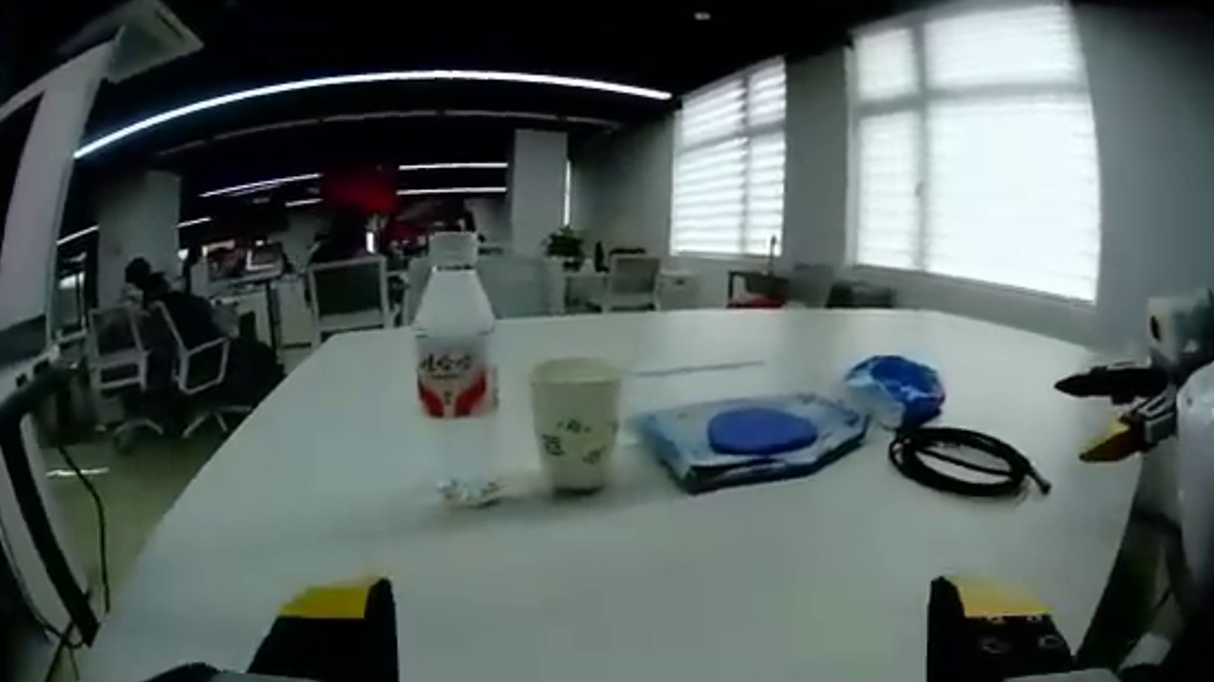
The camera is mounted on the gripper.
Determine whether the paper cup seen at (574, 422) is narrower than 10 centimetres. True or false? Answer: True.
What's the length of the vector from the paper cup seen at (574, 422) to the white table seen at (703, 647), in centimetres? Leave out the unit. Answer: 16.3
Which is closest to the camera between the paper cup seen at (574, 422) and the white table seen at (703, 647)? Answer: white table
What is the maximum extent of the paper cup seen at (574, 422), in centimetres? Leave out the unit. Answer: 9.7
